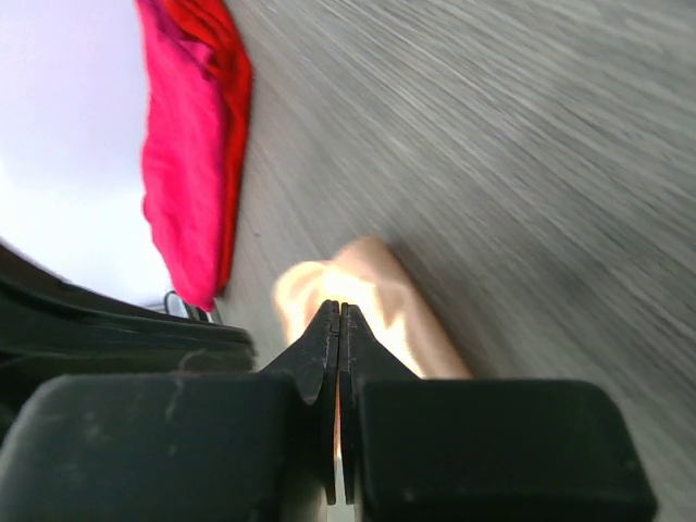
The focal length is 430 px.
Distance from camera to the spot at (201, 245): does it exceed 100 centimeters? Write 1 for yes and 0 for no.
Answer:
0
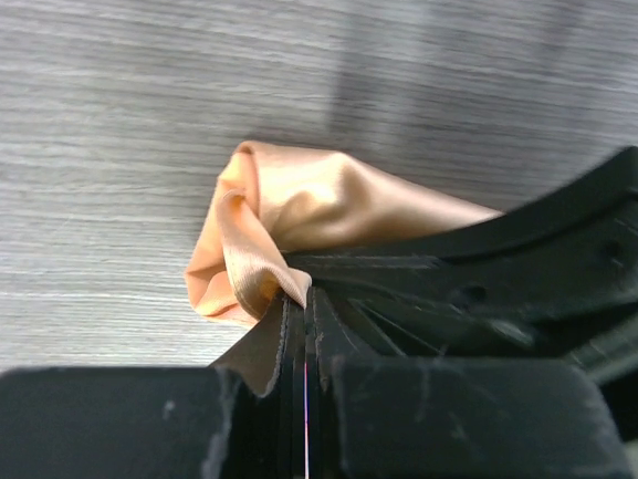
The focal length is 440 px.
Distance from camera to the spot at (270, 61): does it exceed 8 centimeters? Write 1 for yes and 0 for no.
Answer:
1
